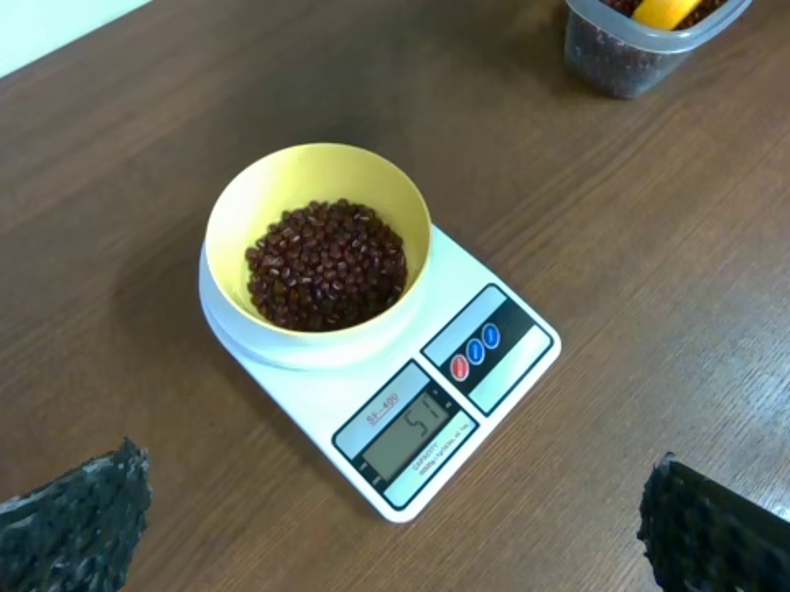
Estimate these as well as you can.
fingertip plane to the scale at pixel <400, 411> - 177 mm
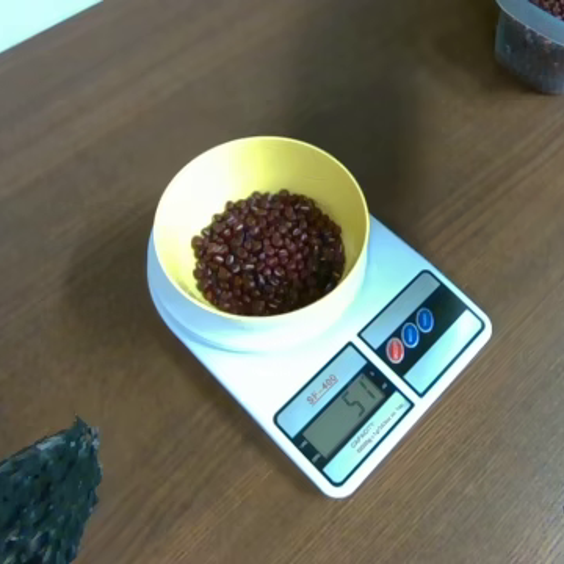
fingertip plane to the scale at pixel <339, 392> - 177 mm
